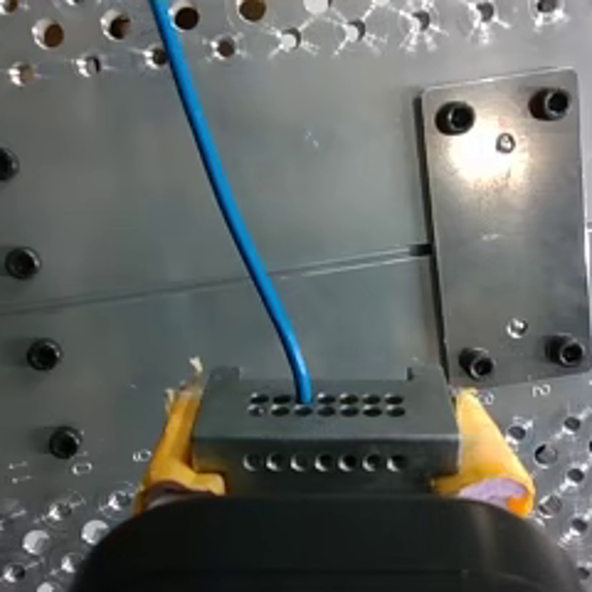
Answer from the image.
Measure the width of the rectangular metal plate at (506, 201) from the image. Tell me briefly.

My estimate is 0.049 meters.

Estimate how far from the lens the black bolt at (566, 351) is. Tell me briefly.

Around 0.252 meters.

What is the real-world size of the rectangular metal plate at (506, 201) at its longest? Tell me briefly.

Somewhere around 0.100 meters.

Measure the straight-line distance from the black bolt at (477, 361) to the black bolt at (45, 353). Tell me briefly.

It comes to 0.142 meters.

